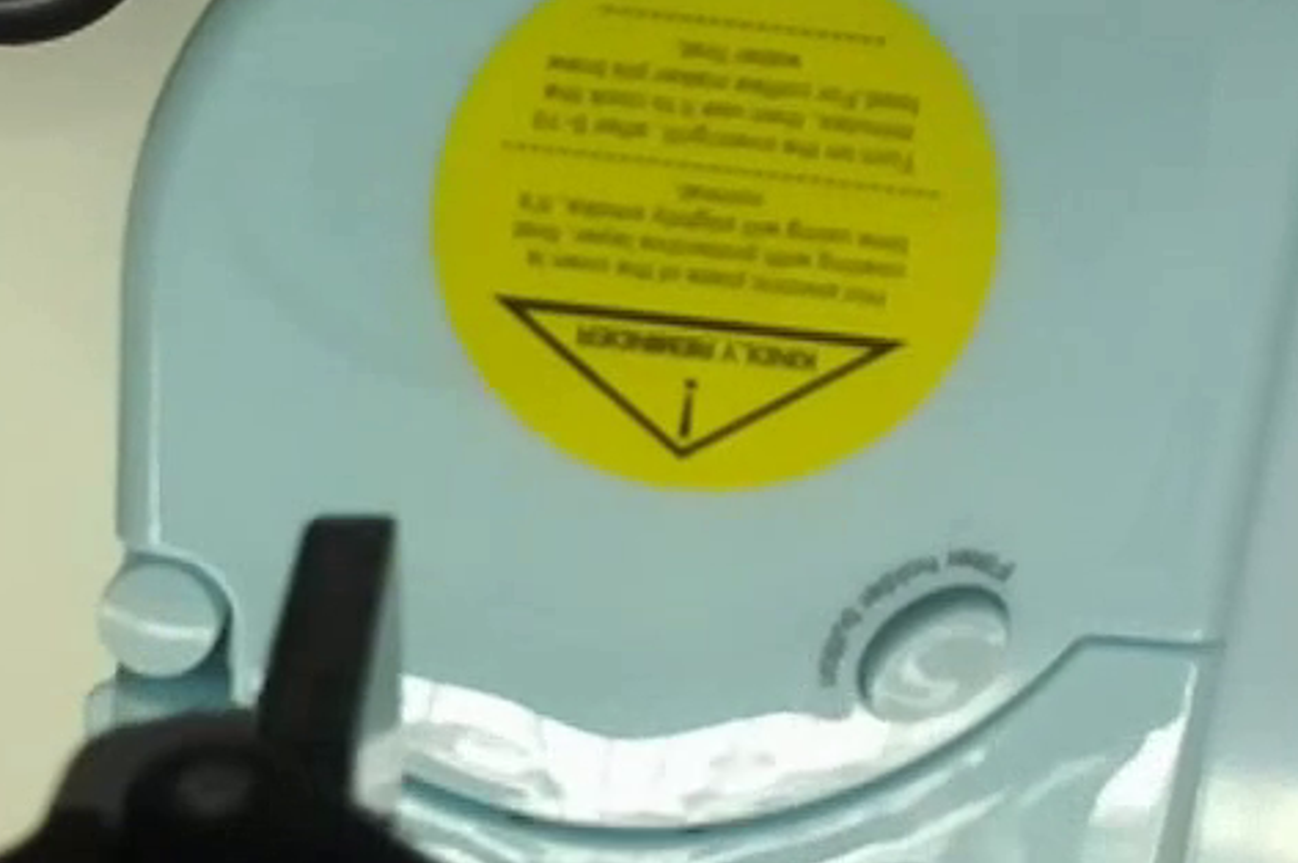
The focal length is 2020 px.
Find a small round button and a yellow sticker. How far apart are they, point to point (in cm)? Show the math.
Small round button: at (944, 660), depth ~ 24.8 cm
Yellow sticker: at (710, 210), depth ~ 23.2 cm
Difference across the image ~ 6.2 cm
Depth difference = 24.8 - 23.2 = 1.6 cm
Total distance = sqrt(difference across the image**2 + depth difference**2) = sqrt(6.2**2 + 1.6**2) = 6.4 cm
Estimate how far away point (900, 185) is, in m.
0.23
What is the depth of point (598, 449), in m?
0.24
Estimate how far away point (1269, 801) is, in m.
0.26
